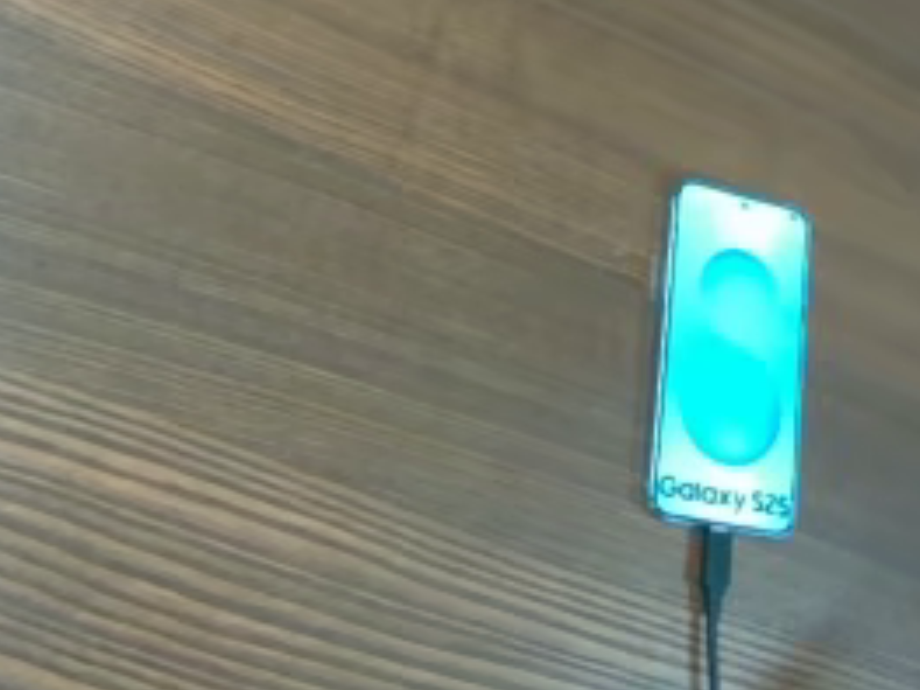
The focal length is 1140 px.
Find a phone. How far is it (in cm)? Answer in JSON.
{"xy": [739, 236], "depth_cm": 49.3}
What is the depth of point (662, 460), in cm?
46.2
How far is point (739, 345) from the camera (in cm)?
48.3
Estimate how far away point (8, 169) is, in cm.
39.4
